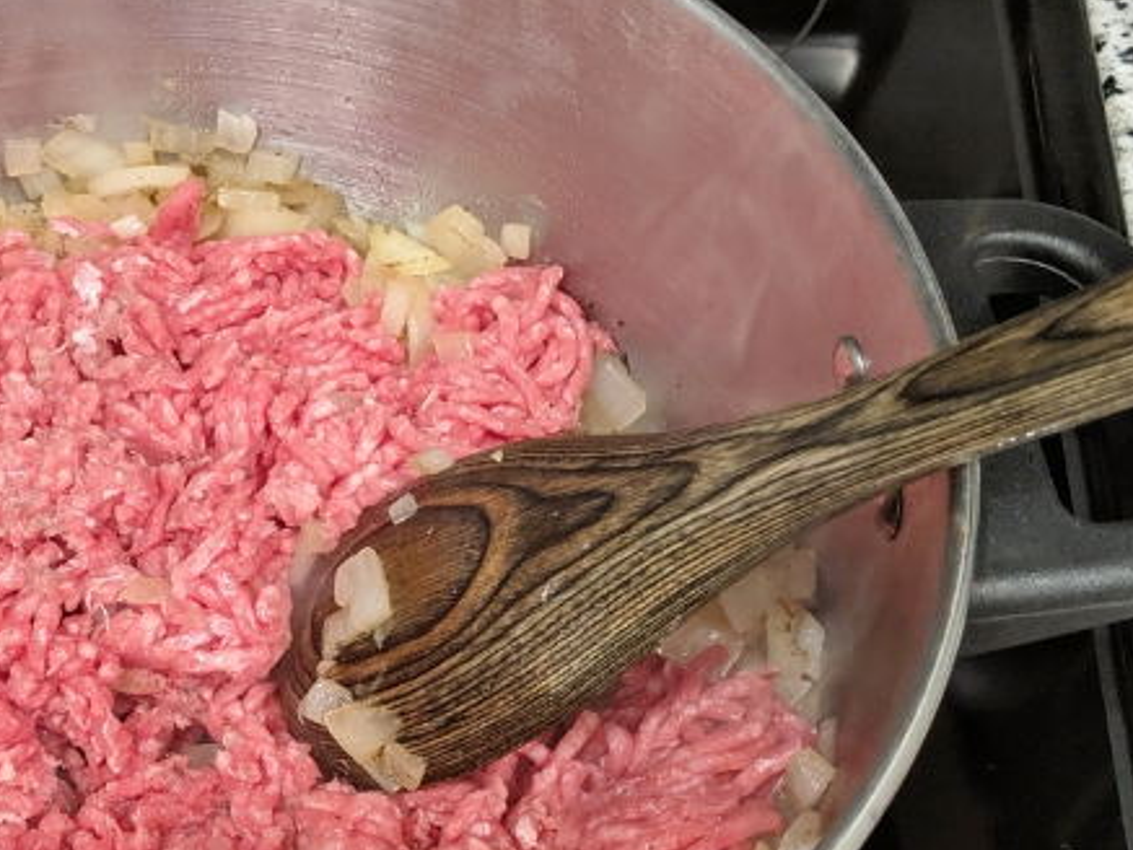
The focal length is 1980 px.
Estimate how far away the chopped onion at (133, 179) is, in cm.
44.3
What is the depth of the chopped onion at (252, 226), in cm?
44.4
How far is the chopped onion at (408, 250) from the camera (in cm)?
43.8
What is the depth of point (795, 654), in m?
0.368
